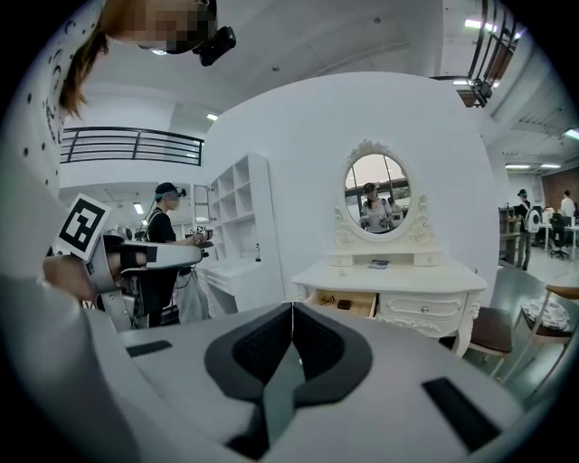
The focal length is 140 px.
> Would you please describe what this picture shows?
A wide-angle view from a gripper shows a dressing table with an oval mirror against a curved wall, with a shelving unit and several people around a large indoor space.
> Depth to the open drawer at <343, 301>, please. Measure in feet. Return JSON.
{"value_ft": 2.2}
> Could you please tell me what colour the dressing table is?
The dressing table is white.
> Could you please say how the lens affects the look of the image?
Strong fisheye distortion with dark corners.
